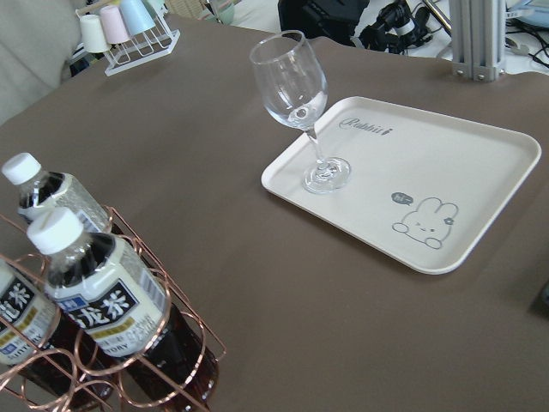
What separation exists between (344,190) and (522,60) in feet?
1.585

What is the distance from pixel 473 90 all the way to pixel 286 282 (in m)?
0.380

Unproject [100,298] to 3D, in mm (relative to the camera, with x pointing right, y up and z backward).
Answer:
(-124, -66, -281)

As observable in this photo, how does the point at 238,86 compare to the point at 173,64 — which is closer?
the point at 238,86

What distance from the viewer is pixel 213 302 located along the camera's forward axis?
48.1cm

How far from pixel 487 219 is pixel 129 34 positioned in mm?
1055

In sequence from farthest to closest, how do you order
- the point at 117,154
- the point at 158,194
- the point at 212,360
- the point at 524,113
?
the point at 117,154 → the point at 158,194 → the point at 524,113 → the point at 212,360

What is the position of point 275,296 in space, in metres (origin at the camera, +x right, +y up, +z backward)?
(0.000, -0.105, -0.453)

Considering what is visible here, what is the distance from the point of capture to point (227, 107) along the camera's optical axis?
2.609 feet

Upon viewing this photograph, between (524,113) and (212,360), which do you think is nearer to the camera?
(212,360)

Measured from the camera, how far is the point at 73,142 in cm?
96.2

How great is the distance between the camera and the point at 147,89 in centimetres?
101.3

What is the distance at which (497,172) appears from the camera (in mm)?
454

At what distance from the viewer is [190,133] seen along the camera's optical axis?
78.0cm

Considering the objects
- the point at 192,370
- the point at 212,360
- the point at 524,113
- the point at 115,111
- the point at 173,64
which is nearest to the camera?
the point at 192,370

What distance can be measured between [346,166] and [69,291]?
382mm

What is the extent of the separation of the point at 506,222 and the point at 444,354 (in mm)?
157

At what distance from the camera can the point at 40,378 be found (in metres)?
0.386

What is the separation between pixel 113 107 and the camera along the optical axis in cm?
101.5

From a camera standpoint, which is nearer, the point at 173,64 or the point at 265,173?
the point at 265,173

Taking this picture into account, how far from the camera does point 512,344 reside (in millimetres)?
334

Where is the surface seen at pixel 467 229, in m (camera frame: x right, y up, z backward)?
(0.202, -0.026, -0.419)

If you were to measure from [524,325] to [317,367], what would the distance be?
18.6cm
